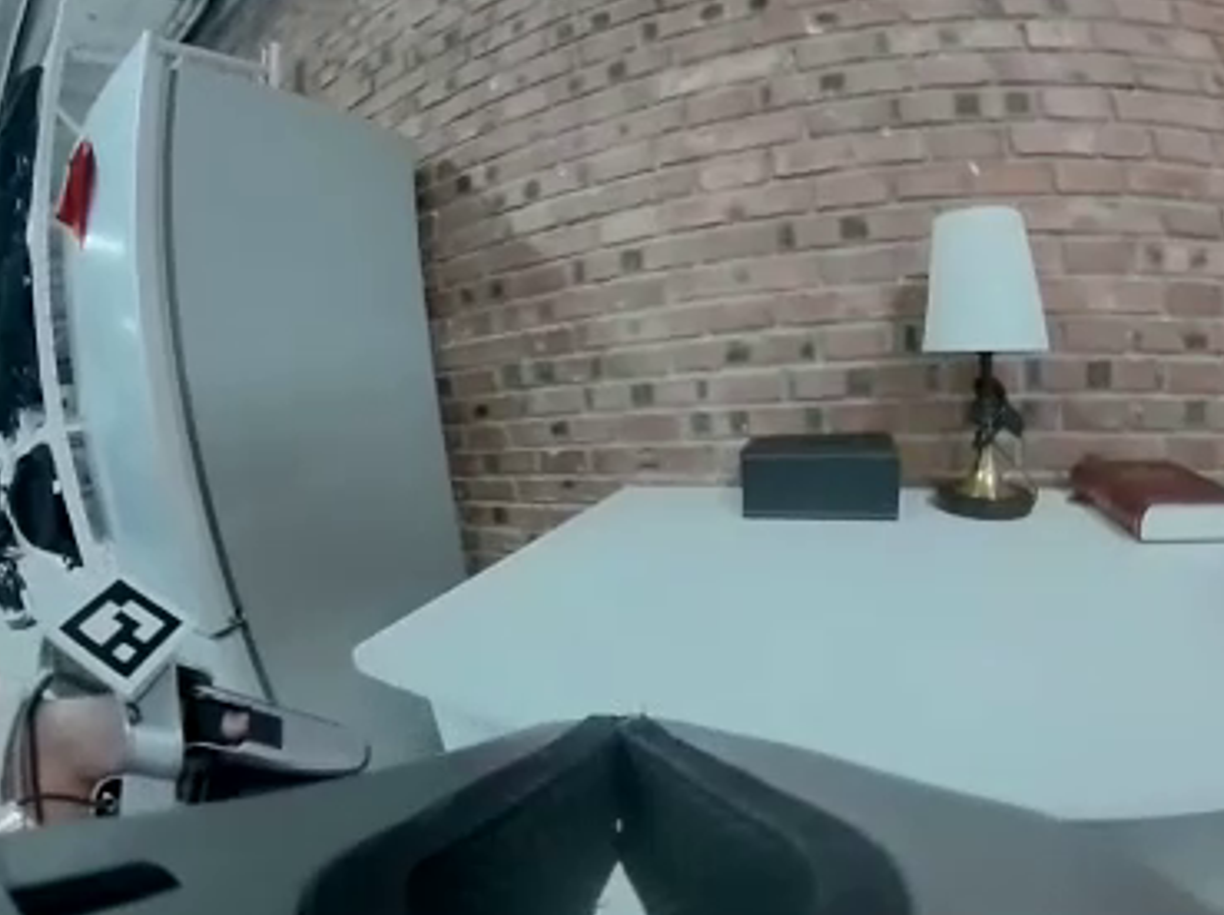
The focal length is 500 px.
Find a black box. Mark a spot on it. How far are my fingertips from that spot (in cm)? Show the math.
Where the fingertips would meet: at (586, 708), depth ~ 10.7 cm
Black box: at (827, 479), depth ~ 59.1 cm
Ahead = object depth - fingertip depth = 59.1 - 10.7 = 48.4 cm
Right of the fingertips ~ 26.7 cm
Down from the fingertips ~ -4.6 cm
Distance = sqrt(ahead**2 + right**2 + down**2) = sqrt(48.4**2 + 26.7**2 + (-4.6)**2) = 55.5 cm
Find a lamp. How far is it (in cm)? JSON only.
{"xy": [983, 276], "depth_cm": 47.4}
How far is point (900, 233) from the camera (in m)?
0.628
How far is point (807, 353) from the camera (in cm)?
72.8
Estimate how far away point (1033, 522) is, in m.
0.504
